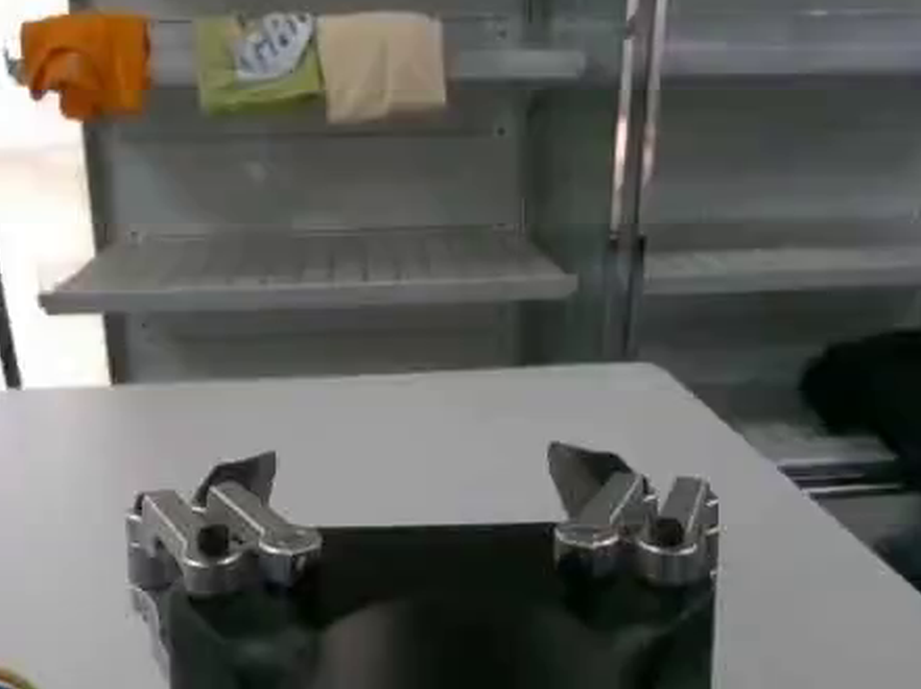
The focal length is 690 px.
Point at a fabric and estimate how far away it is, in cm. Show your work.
Pixel: (381, 49)
Endpoints: (322, 70), (443, 61)
Size in the image = √((443 − 322)² + (70 − 61)²) = 121 px
Physical size ≈ 18.6 cm
Distance from the camera = focal length × physical size ÷ size in the image = 690 × 18.6 ÷ 121 = 106.1 cm
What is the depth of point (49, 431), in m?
0.545
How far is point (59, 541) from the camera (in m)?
0.410
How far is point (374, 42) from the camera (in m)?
1.058
